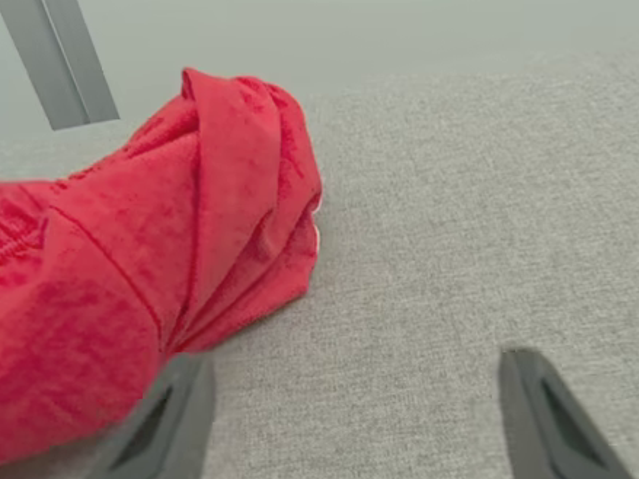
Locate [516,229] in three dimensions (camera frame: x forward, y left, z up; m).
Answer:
(0.262, -0.072, 0.003)

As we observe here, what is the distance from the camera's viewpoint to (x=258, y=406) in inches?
8.17

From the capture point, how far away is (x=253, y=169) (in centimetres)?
21.5

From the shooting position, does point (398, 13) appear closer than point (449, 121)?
No

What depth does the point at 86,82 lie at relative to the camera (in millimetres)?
730

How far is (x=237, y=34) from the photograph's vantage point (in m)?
0.708

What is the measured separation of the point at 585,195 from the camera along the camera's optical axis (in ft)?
0.897

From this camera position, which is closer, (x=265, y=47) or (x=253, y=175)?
(x=253, y=175)

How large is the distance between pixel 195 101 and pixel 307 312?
0.249 feet

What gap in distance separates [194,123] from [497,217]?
119 mm

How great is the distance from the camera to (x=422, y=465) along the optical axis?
184 mm

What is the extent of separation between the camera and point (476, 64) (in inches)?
16.31

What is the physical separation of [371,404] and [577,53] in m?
0.285

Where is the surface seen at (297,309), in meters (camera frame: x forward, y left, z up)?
(0.240, 0.007, -0.024)

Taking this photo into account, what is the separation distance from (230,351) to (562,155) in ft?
0.538

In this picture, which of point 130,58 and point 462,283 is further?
point 130,58

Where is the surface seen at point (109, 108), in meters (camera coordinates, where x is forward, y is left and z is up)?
(0.745, 0.211, 0.131)

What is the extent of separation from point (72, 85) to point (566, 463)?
28.63 inches

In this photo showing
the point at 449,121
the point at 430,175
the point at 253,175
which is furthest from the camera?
the point at 449,121

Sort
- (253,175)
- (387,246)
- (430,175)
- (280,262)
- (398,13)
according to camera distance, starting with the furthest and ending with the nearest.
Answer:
(398,13), (430,175), (387,246), (280,262), (253,175)

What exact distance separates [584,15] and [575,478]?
713 millimetres

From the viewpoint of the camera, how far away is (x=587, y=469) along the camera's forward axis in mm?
80

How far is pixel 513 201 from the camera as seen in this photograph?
0.277 meters
